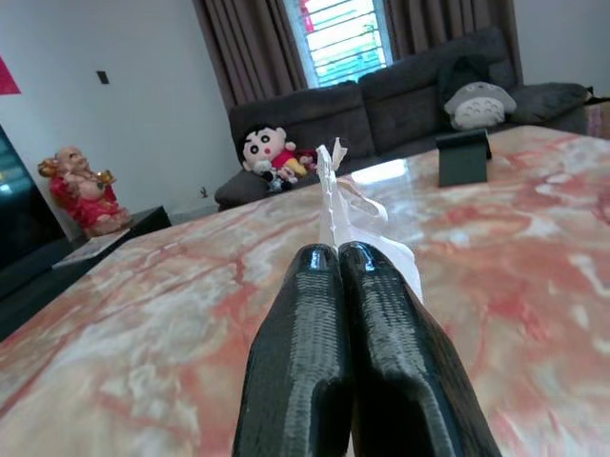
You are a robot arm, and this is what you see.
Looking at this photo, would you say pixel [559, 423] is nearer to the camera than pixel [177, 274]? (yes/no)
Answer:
yes
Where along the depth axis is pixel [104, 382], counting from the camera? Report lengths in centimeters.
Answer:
approx. 37.0 centimetres
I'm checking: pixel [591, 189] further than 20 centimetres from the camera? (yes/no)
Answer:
yes
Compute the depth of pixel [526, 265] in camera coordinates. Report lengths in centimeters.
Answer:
approx. 33.6 centimetres
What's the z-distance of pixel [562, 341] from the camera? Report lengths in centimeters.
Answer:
approx. 25.0 centimetres
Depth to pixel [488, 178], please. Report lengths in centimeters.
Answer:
approx. 54.7 centimetres
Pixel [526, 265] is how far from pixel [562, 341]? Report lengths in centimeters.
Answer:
approx. 9.8 centimetres
